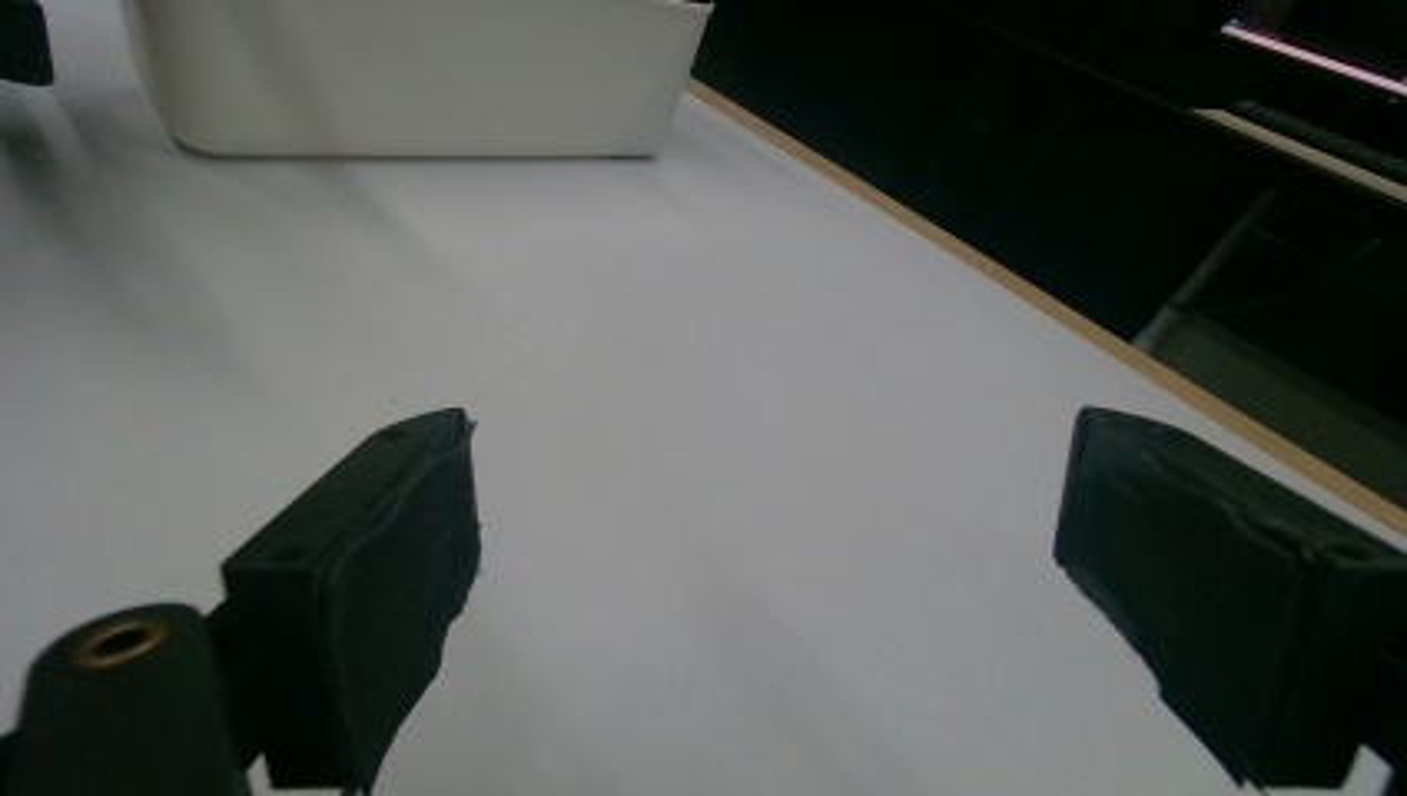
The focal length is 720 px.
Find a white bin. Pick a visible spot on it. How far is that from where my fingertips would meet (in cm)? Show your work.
Where the fingertips would meet: pixel (758, 439), depth ≈ 11.2 cm
White bin: pixel (413, 77), depth ≈ 33.2 cm
Ahead = object depth − fingertip depth = 33.2 − 11.2 = 22.0 cm
Right of the fingertips ≈ -14.2 cm
Down from the fingertips ≈ -15.5 cm
Total distance = √(ahead² + right² + down²) = √(22.0² + (-14.2)² + (-15.5)²) = 30.4 cm
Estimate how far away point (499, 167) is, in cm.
38.5
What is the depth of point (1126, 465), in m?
0.085
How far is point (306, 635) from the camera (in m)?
0.060
